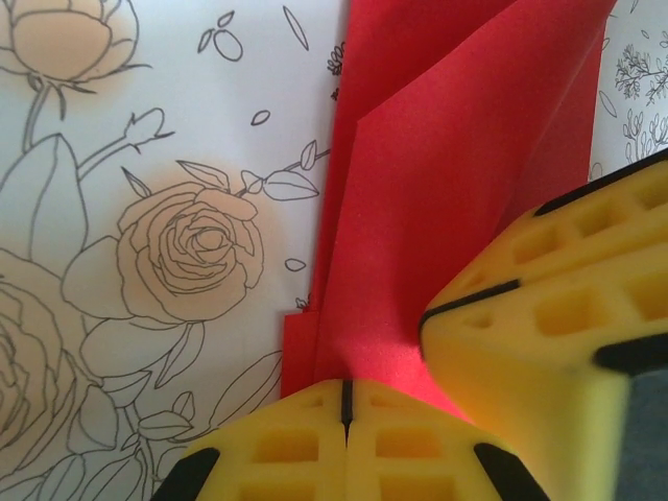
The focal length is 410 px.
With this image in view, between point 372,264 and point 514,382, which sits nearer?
point 514,382

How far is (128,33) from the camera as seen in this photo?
0.214 feet

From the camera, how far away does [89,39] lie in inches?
2.47

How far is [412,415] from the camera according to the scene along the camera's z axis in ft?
0.239

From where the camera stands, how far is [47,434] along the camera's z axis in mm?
67

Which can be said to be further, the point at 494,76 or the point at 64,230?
the point at 494,76

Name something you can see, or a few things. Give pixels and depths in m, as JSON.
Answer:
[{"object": "paper", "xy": [449, 157], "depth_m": 0.094}]

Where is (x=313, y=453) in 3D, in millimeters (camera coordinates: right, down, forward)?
(-4, 34, 67)

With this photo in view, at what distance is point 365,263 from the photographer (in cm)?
9.0

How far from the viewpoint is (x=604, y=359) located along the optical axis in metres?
0.051

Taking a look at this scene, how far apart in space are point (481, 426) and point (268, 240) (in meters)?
0.054

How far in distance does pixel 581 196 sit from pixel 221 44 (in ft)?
0.260

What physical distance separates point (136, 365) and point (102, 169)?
35 mm

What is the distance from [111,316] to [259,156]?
3.9 centimetres

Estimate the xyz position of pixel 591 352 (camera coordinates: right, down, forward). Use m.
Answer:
(0.033, 0.013, 0.053)

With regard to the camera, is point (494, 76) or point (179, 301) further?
point (494, 76)

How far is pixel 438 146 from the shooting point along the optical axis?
0.302 feet

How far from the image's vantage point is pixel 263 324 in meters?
0.084
